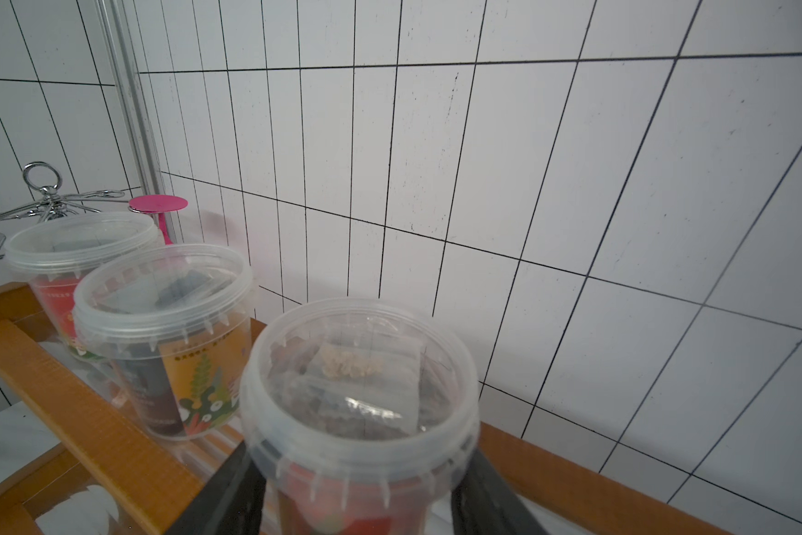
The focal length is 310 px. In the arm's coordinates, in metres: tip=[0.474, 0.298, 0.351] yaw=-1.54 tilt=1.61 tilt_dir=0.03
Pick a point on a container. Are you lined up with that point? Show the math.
Container: at (162, 310)
Where the gripper would land if it went straight down: (352, 531)
Error right in the picture ≈ -0.074 m
Error up in the picture ≈ 0.033 m
Picture right, in the arm's axes = (cos(yaw), sin(yaw)) = (cos(-1.54), sin(-1.54)) = (0.031, -1.000)
Picture up, in the arm's axes = (-sin(yaw), cos(yaw)) = (1.000, 0.031)
Move = error right × picture right + error up × picture up = -0.074 × (0.031, -1.000) + 0.033 × (1.000, 0.031) = (0.031, 0.075) m
Target = tip + move = (0.474, 0.298) + (0.031, 0.075) = (0.505, 0.373) m
Length of the move = √(0.031² + 0.075²) = 0.081 m
Lined up (within 0.02 m)? 0.081 ≥ 0.02, so no
